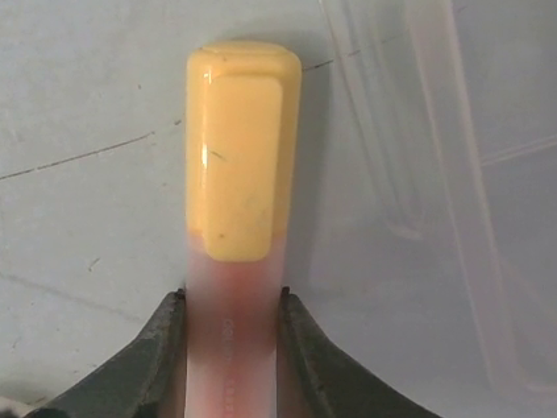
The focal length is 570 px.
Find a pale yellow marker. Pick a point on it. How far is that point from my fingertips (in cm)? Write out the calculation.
Where the fingertips would meet: at (233, 302), depth: about 14.9 cm
Pale yellow marker: at (244, 73), depth: about 10.9 cm
Ahead = object depth - fingertip depth = 10.9 - 14.9 = -4.0 cm
Right of the fingertips: about 0.3 cm
Down from the fingertips: about -4.9 cm
Straight-line distance = sqrt(ahead^2 + right^2 + down^2) = sqrt((-4.0)^2 + 0.3^2 + (-4.9)^2) = 6.3 cm
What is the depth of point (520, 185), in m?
0.140
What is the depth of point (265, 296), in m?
0.134
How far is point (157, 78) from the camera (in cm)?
12.5
